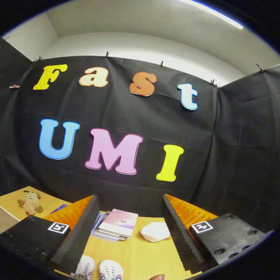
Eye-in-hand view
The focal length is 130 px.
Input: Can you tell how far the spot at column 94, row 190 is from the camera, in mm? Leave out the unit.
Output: 786
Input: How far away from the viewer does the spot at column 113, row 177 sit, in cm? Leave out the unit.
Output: 81.6
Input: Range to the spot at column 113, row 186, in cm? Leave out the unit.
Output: 80.9
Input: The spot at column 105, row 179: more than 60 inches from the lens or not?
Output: No
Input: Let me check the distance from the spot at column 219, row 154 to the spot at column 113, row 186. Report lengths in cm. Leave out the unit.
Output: 88.6
